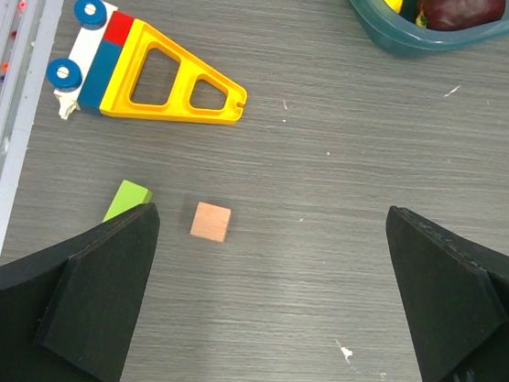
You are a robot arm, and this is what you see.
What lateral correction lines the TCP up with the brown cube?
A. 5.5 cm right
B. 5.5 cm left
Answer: B. 5.5 cm left
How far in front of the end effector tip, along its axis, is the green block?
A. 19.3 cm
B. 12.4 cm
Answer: B. 12.4 cm
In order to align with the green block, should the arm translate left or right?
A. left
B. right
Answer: A. left
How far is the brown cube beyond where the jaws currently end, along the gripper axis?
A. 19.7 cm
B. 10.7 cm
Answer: B. 10.7 cm
